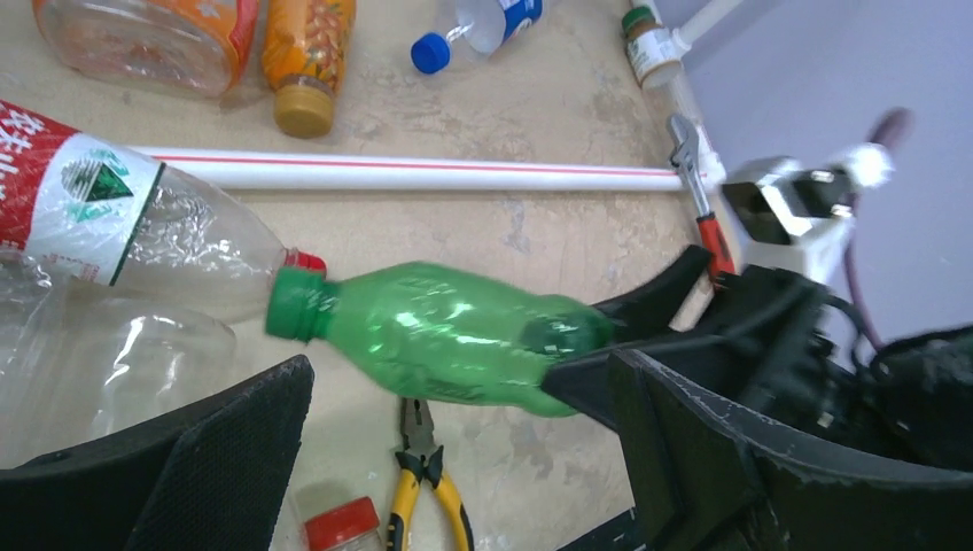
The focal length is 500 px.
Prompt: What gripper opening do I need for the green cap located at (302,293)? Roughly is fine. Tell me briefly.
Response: Somewhere near 0.02 m.

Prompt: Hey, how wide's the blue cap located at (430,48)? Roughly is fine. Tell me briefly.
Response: I'd say 0.03 m.

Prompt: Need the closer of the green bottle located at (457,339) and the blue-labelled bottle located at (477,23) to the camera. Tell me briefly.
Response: The closer one is the green bottle.

